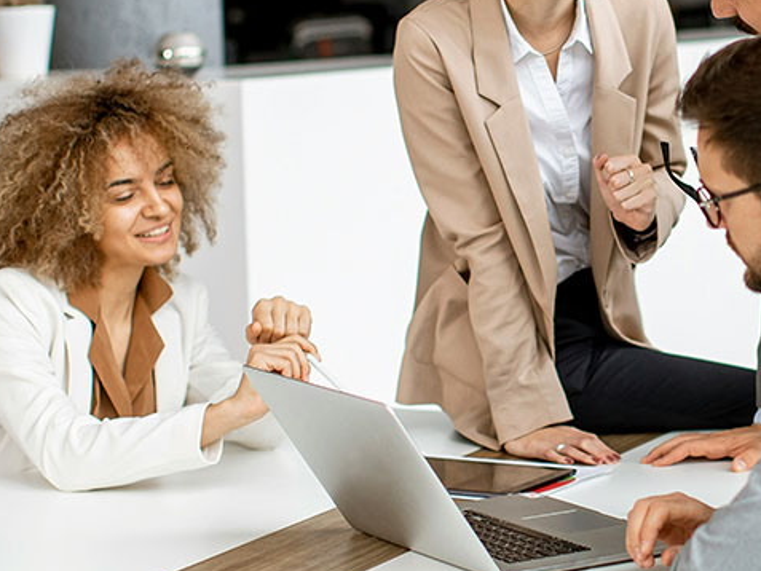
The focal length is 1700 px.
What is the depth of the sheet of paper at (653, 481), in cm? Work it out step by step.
Endpoints: (557, 496), (748, 474)
Real span ≈ 26.2 cm
Apparent span = sqrt((748 - 557)^2 + (496 - 474)^2) = 192 px
Depth = focal length * real span / apparent span = 1700 * 26.2 / 192 = 232.0 cm
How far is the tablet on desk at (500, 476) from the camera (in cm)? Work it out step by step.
Endpoints: (430, 467), (575, 474)
Real span ≈ 20.4 cm
Apparent span = sqrt((575 - 430)^2 + (474 - 467)^2) = 145 px
Depth = focal length * real span / apparent span = 1700 * 20.4 / 145 = 239.2 cm
